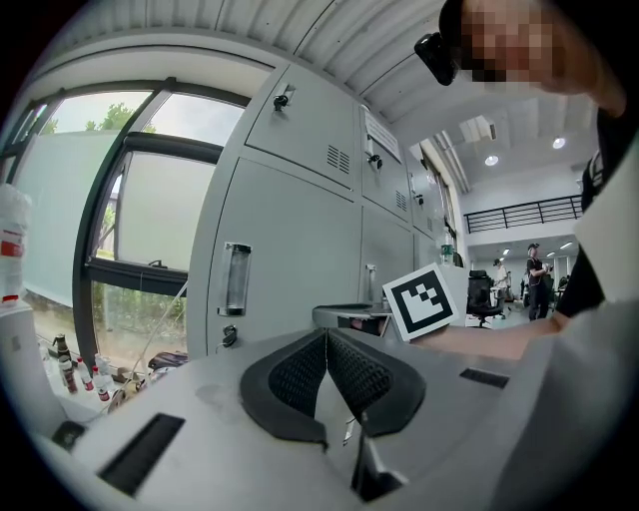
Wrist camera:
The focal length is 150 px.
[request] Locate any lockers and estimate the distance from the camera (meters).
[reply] 291,251, 0.253 meters
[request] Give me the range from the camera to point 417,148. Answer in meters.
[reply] 2.057
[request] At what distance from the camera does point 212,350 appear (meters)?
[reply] 0.170
